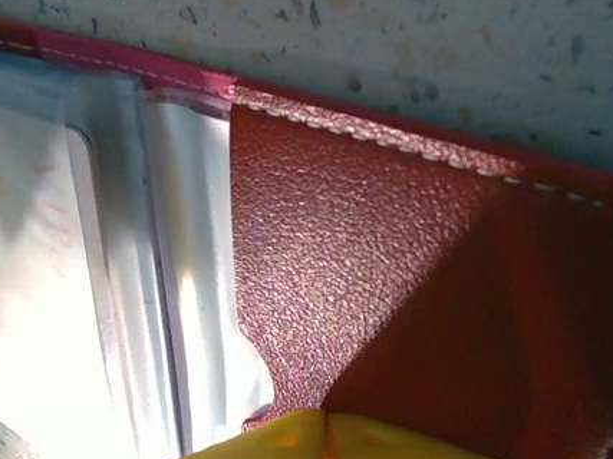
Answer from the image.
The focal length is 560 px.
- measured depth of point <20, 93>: 0.085 m
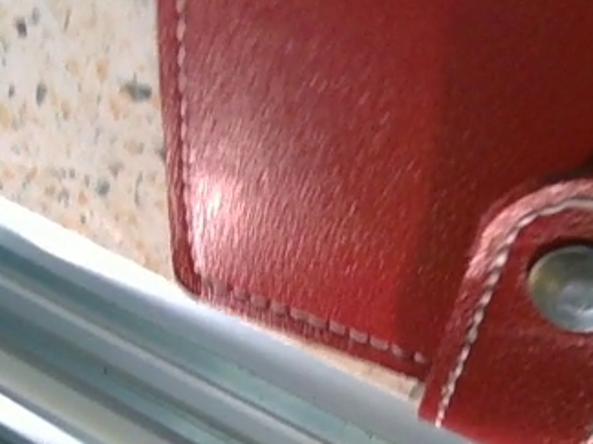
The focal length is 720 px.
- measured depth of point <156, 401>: 0.140 m
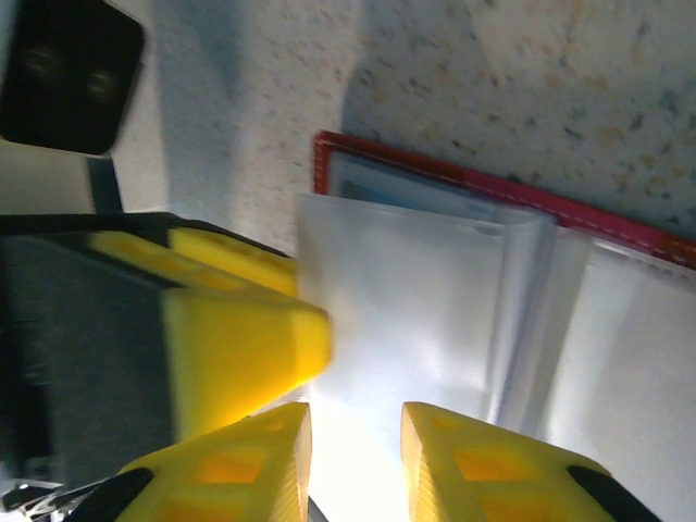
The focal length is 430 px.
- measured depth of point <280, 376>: 0.098 m
